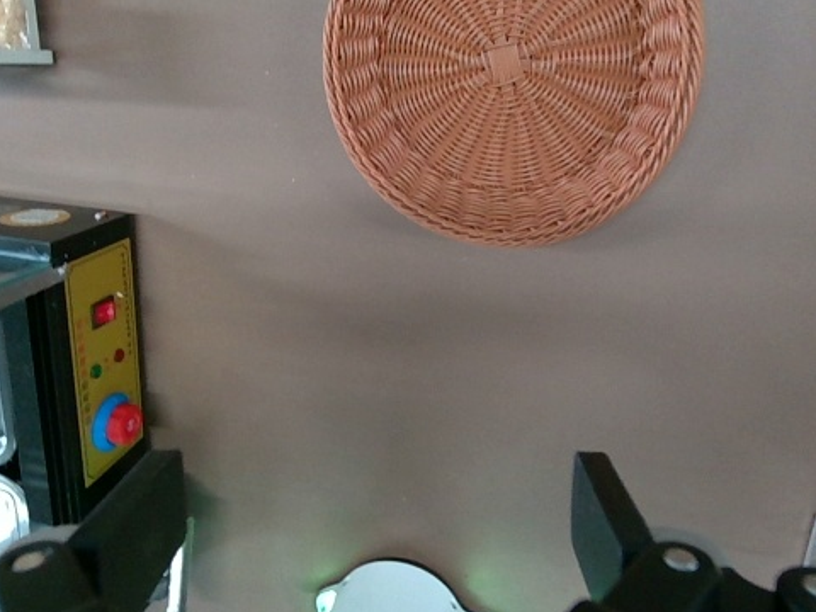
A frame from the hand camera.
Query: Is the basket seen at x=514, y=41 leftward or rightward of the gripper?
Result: right
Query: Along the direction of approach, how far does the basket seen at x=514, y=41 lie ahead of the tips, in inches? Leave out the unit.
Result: 16.1
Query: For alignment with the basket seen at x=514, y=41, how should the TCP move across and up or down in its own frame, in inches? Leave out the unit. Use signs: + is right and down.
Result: 3.2, -6.2
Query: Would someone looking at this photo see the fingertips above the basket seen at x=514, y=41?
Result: no
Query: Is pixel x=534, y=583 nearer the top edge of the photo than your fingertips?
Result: no
